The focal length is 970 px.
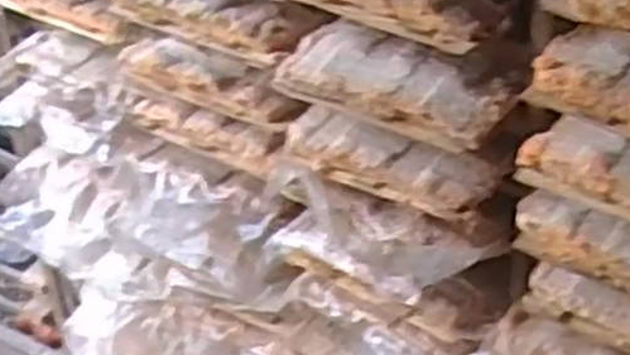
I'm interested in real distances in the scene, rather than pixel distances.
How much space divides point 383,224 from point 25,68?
55.6 centimetres

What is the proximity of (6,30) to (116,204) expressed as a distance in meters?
0.309

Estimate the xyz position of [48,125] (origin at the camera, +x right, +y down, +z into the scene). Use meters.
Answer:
(-0.363, -0.071, 1.361)

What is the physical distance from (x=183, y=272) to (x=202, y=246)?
93 millimetres

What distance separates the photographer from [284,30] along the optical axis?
40.17 inches

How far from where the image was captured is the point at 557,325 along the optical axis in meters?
0.950

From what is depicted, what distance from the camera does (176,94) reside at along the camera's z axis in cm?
111.3

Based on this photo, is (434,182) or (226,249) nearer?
(434,182)

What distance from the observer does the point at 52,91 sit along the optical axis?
1.291 metres

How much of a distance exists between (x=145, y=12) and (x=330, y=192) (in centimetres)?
28.4

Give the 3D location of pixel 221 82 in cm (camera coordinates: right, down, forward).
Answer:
(-10.3, -10.5, 109.0)

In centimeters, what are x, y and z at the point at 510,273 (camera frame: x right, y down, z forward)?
(21.0, 10.3, 102.8)

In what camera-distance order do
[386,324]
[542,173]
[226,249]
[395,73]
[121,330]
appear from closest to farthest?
[542,173]
[395,73]
[386,324]
[226,249]
[121,330]

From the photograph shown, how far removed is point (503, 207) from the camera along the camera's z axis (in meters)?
0.949

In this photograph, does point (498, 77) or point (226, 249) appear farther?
point (226, 249)

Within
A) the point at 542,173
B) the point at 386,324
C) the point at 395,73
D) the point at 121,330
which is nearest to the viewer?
the point at 542,173

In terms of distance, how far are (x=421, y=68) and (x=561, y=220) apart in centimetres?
19.7

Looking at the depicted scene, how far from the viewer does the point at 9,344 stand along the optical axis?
2052 millimetres

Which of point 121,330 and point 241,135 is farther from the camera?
point 121,330

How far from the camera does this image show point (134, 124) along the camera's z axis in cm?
120.2

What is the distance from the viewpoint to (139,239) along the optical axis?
1.283 meters

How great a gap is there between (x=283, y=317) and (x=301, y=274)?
81mm

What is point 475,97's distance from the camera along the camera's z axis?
89.4 cm
